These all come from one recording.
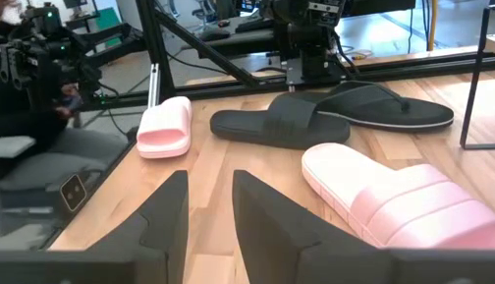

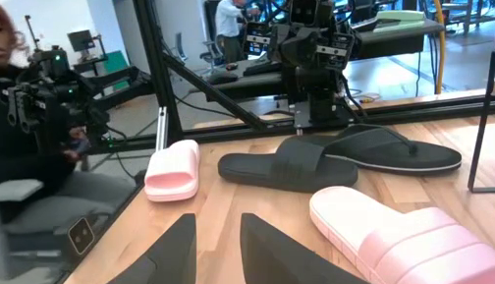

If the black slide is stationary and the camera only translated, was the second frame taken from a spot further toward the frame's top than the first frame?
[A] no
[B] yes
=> B
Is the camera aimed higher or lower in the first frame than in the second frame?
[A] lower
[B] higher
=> A
